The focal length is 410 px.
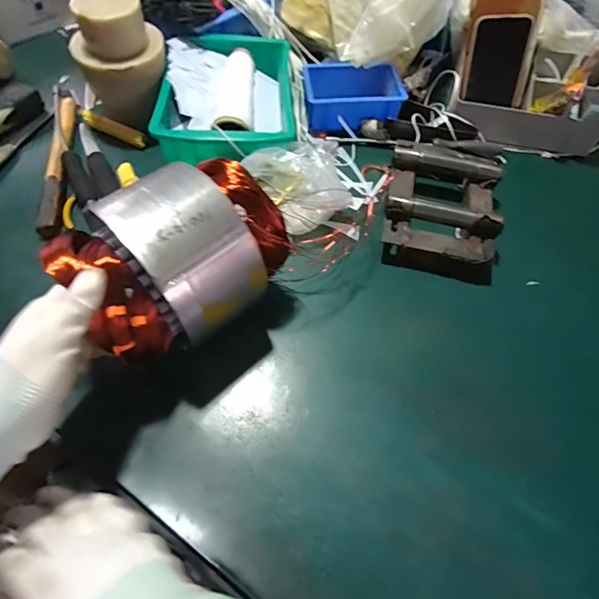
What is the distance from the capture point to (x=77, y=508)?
0.999 ft

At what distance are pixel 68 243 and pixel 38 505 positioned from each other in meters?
0.206

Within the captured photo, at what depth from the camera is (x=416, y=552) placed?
1.098 feet

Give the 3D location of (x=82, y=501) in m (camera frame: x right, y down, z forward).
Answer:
(-0.165, 0.154, 0.312)

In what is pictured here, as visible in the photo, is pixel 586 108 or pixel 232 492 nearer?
pixel 232 492

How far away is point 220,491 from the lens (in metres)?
0.359

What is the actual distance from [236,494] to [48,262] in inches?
9.79

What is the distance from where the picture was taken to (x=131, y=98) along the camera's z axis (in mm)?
553

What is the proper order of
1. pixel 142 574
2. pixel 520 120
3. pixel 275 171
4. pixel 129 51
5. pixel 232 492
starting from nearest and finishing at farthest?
pixel 142 574 < pixel 232 492 < pixel 275 171 < pixel 129 51 < pixel 520 120

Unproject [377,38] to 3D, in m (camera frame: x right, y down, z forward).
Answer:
(0.113, -0.379, 0.604)

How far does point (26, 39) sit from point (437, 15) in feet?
2.246

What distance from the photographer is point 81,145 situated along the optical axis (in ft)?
1.908

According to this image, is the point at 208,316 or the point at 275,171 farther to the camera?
the point at 275,171

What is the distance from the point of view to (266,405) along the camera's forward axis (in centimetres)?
40.1

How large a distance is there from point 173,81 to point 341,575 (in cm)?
59.5

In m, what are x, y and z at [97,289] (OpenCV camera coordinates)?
(-0.147, -0.007, 0.299)

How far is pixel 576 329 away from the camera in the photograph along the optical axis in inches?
19.49

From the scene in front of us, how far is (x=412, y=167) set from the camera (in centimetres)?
55.1

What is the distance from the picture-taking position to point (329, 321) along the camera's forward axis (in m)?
0.460

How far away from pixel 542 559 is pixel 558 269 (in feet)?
1.133

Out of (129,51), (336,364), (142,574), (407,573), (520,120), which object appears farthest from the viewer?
(520,120)

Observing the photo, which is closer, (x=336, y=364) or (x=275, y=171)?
(x=336, y=364)

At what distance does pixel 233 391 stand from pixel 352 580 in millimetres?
189
